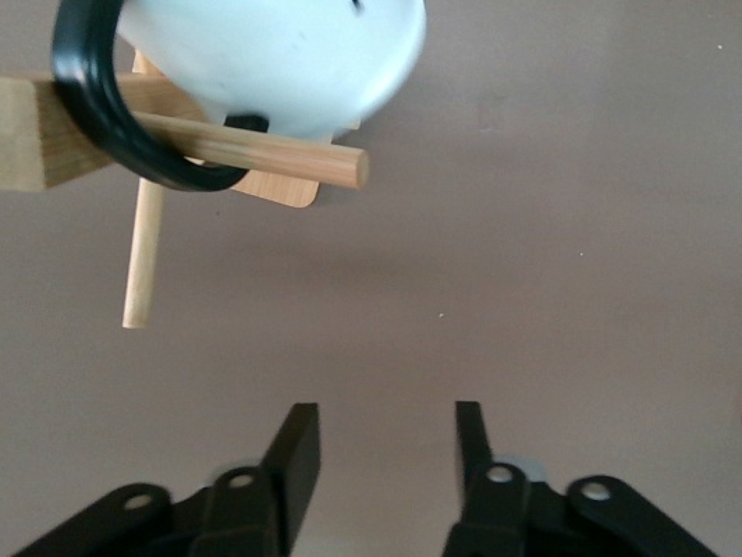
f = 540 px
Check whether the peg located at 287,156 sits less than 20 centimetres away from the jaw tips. Yes.
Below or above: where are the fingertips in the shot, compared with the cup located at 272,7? Below.
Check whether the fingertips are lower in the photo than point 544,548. No.
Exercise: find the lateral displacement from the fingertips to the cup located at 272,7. Left 3 centimetres.
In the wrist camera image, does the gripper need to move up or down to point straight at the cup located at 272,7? Up.
